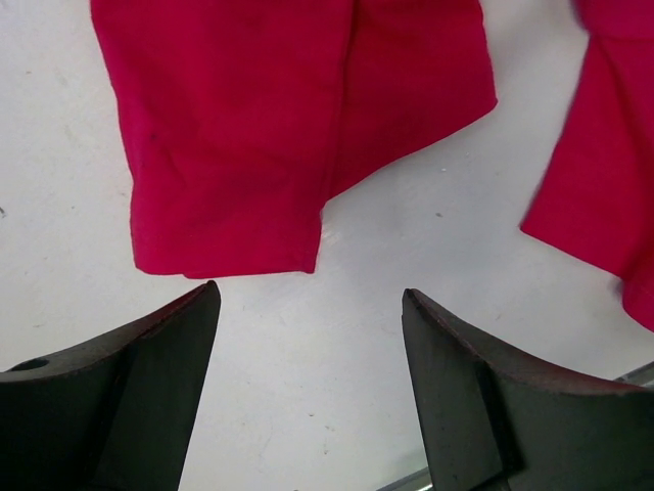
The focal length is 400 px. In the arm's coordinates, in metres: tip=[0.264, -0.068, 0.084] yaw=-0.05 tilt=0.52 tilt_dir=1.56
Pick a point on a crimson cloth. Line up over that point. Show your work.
Crimson cloth: at (591, 210)
Spot straight below the gripper: (318, 235)
Offset right in the picture ≈ 0.144 m
Offset up in the picture ≈ 0.015 m
Picture right, in the arm's axes = (cos(yaw), sin(yaw)) = (cos(-0.05), sin(-0.05)) = (0.999, -0.050)
Picture up, in the arm's axes = (-sin(yaw), cos(yaw)) = (0.050, 0.999)
Move = offset right × picture right + offset up × picture up = 0.144 × (0.999, -0.050) + 0.015 × (0.050, 0.999) = (0.145, 0.008) m
New position = tip + move = (0.264, -0.068) + (0.145, 0.008) = (0.409, -0.060) m
Distance to move = √(0.145² + 0.008²) = 0.145 m
Lined up before the move (within 0.02 m)? 0.145 ≥ 0.02, so no
